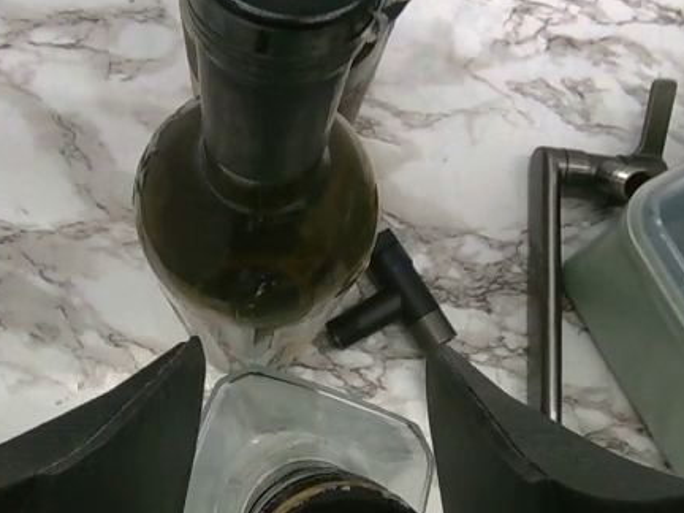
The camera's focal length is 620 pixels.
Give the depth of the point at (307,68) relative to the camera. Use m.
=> 0.095 m.
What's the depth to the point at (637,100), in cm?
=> 44.4 cm.
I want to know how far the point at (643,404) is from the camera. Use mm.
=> 366 mm.
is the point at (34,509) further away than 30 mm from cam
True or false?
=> True.
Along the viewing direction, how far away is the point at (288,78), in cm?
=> 9.7 cm.
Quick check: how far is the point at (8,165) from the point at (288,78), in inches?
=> 12.9 in.
